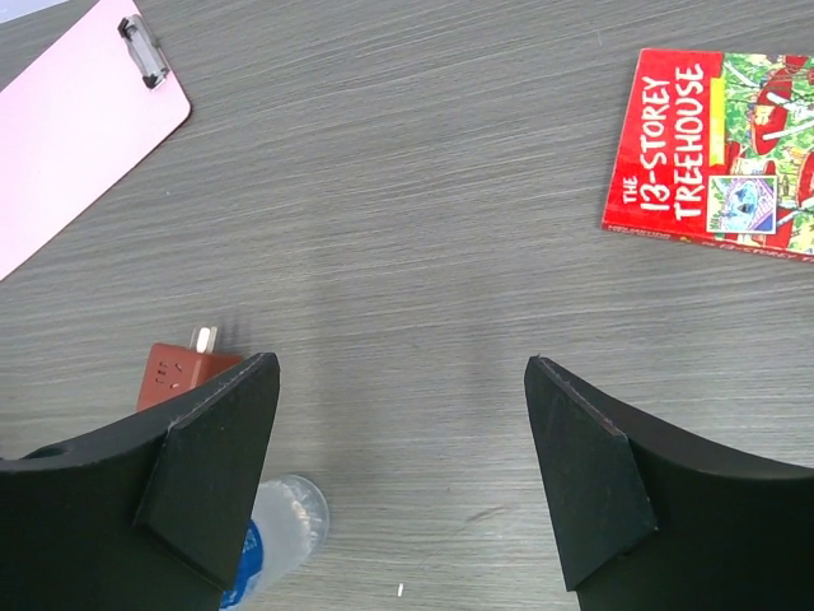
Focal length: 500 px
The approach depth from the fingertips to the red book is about 19.6cm.
